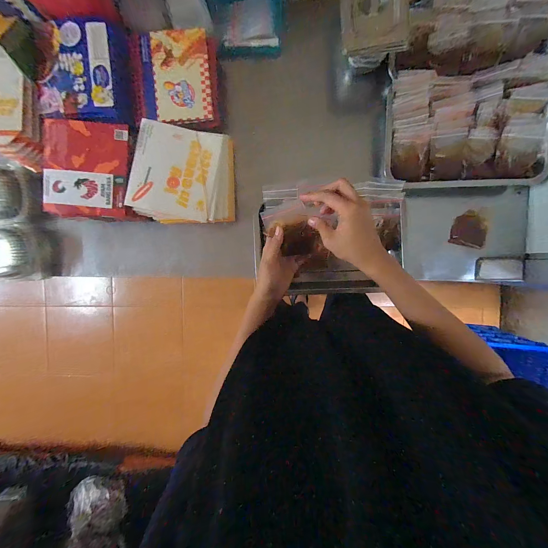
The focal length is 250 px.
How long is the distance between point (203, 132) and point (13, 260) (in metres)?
0.500

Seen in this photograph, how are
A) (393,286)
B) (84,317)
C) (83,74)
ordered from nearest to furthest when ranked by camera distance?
1. (393,286)
2. (83,74)
3. (84,317)

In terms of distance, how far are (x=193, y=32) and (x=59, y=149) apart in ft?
1.142

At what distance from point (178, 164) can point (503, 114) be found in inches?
25.57

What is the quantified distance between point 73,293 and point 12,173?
3.834 feet

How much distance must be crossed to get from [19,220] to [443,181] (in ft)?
3.044

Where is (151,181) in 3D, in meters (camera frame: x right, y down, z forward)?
(-0.240, -0.181, 0.499)

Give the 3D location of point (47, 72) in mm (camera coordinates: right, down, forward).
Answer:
(-432, -385, 486)

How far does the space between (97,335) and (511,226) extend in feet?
6.771

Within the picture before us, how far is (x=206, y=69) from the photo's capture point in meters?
0.504

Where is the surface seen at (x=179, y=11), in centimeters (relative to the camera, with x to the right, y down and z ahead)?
(-18.9, -52.4, 50.9)

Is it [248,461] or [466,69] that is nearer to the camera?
[248,461]

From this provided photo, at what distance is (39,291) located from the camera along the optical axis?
1.472 metres

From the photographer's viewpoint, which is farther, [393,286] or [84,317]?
[84,317]

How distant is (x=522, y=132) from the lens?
49.6 centimetres

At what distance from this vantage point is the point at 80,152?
48.8 centimetres

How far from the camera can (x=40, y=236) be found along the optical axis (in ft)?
1.925

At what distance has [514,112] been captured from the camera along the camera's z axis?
0.499m

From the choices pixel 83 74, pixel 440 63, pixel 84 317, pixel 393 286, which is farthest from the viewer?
pixel 84 317

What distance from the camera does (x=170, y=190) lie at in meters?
0.502

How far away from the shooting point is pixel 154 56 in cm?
50.3

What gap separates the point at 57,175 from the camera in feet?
1.608

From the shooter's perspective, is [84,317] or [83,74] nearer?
[83,74]
